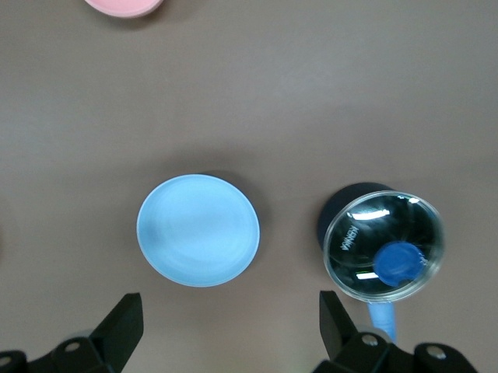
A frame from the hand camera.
teleop check: sideways distance from claw to the blue plate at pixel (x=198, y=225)? (Unit: metres) Count right as positive.
-0.075

What lateral correction lines the TCP up with the pink bowl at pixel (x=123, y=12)? (Unit: metres) Positive means right.
-0.167

What forward advance puts the fingertips level with the blue plate? (Unit: metres)
0.343

What is the projected distance from the fingertips to the pink bowl along the approach direction? (Unit: metres)
0.295

